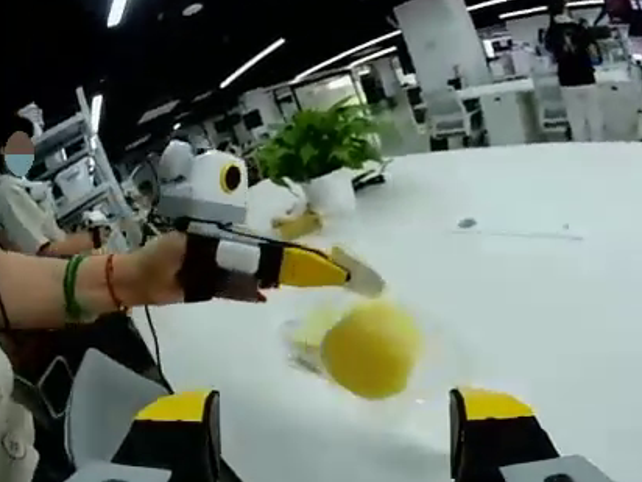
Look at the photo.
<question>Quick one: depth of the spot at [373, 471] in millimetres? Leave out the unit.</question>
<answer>264</answer>
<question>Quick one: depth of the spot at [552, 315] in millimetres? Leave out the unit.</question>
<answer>334</answer>
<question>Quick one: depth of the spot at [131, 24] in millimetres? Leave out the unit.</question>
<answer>2544</answer>
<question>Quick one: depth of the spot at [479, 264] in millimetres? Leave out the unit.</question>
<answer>500</answer>
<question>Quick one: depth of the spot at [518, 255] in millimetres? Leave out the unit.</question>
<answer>474</answer>
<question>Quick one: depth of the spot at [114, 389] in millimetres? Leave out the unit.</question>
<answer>383</answer>
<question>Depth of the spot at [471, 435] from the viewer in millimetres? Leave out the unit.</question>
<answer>72</answer>
